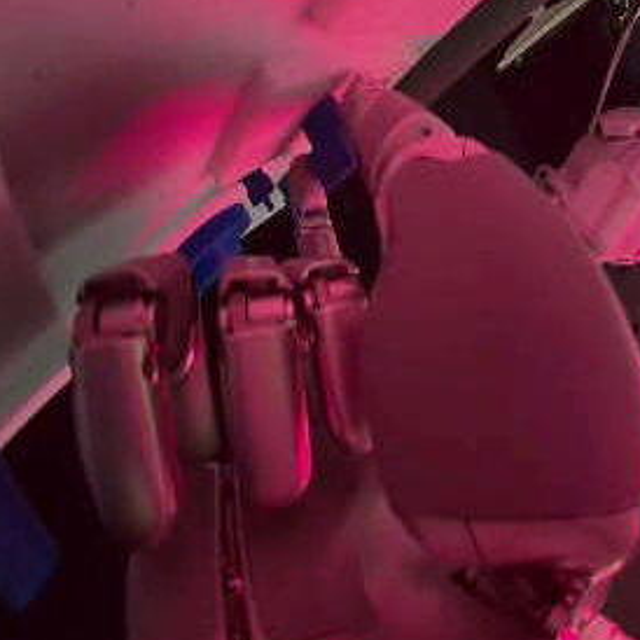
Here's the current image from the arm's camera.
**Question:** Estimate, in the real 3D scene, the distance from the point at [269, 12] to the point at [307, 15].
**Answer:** Straight line: 0.014 metres.

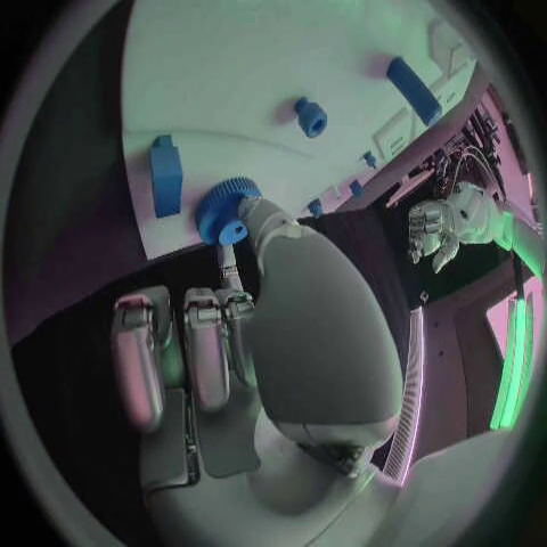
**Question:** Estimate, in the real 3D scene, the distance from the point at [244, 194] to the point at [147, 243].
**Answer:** Straight line: 0.088 metres.

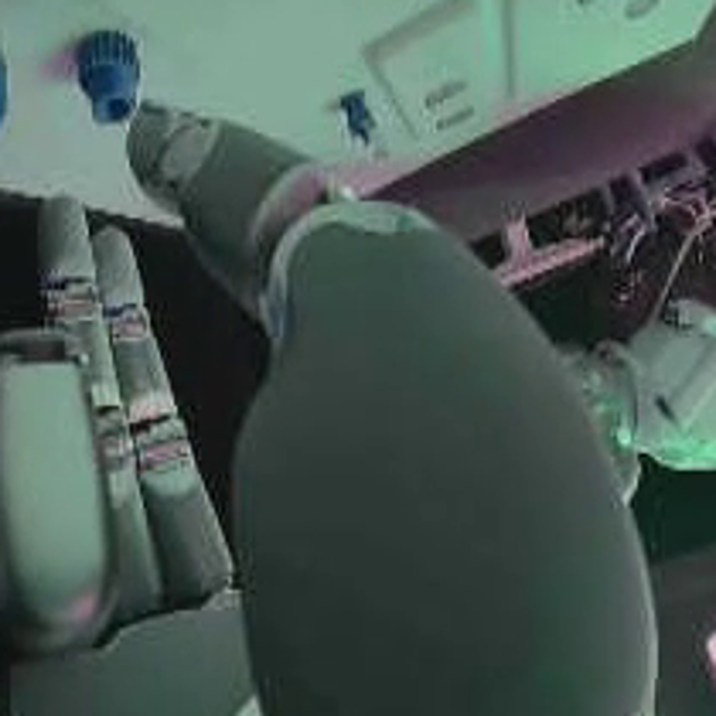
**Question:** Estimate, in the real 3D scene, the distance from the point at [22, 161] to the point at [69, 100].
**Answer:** Straight line: 0.044 metres.

